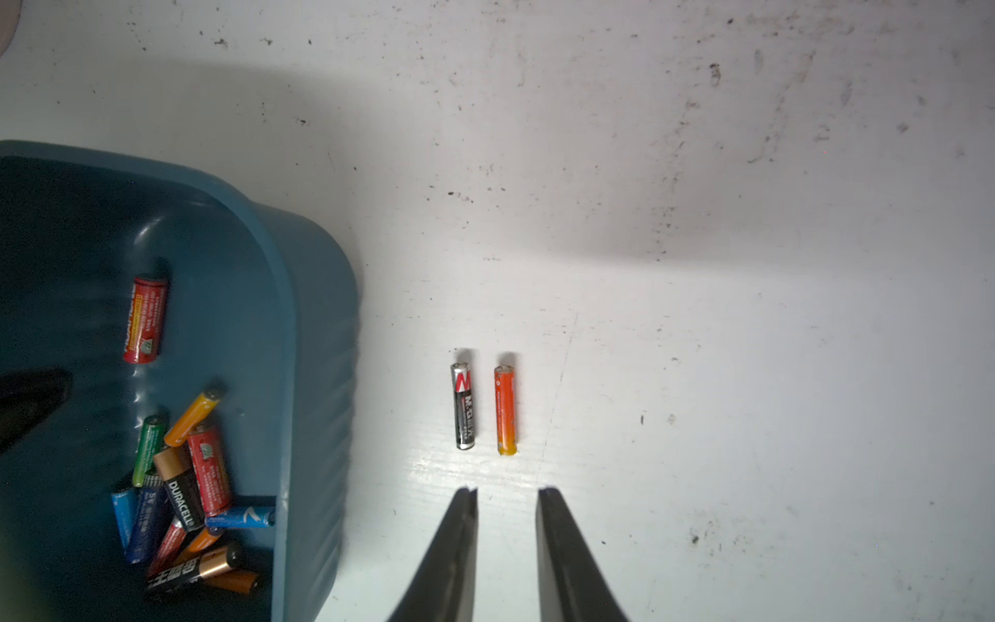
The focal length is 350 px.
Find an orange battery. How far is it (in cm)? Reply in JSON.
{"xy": [502, 372], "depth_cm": 17.6}
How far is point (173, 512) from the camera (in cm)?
21.7
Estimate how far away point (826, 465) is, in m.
0.170
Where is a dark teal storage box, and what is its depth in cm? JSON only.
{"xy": [101, 216], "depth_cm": 18.8}
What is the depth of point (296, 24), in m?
0.174
